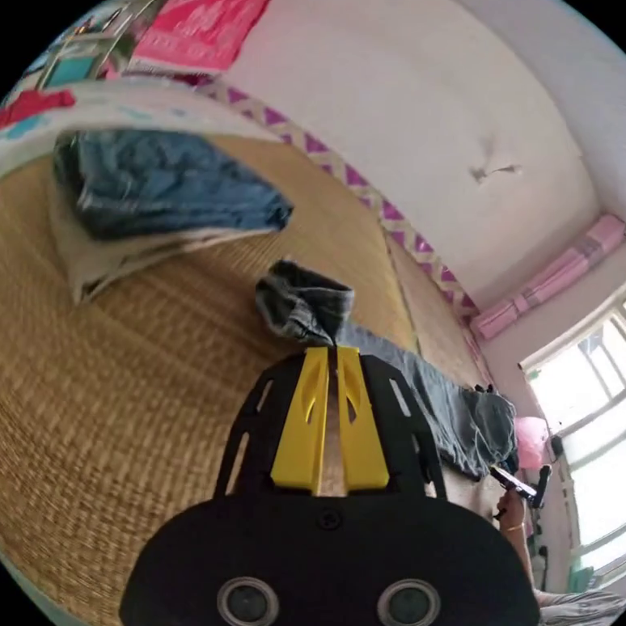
The depth of the spot at pixel (475, 325) minus the depth of the spot at pixel (168, 370) comes out to 2.2 meters.
The spot at pixel (161, 256) has a depth from the camera of 0.3 meters.
In camera coordinates, the spot at pixel (354, 167) has a depth of 1.9 meters.
The camera sees the spot at pixel (283, 161) at a depth of 1.2 meters.
